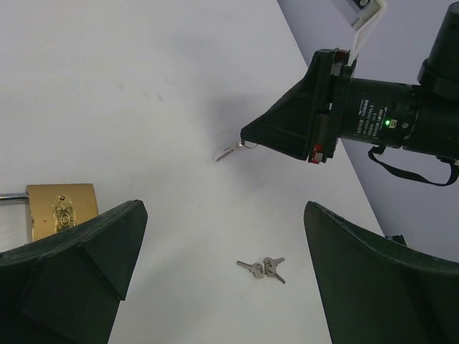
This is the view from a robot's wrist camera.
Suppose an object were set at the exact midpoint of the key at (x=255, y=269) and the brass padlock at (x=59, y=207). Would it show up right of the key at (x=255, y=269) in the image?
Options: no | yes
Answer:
no
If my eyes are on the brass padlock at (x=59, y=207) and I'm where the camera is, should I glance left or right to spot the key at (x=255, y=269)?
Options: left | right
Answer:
right
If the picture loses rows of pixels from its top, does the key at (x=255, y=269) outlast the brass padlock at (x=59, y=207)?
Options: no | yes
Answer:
yes
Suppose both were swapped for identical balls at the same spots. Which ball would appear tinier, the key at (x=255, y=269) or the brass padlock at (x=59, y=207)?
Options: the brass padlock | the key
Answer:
the key
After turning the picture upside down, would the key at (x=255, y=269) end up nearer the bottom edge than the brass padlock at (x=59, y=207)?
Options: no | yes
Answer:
no
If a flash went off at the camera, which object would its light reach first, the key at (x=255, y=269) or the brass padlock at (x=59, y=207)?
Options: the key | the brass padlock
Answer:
the brass padlock
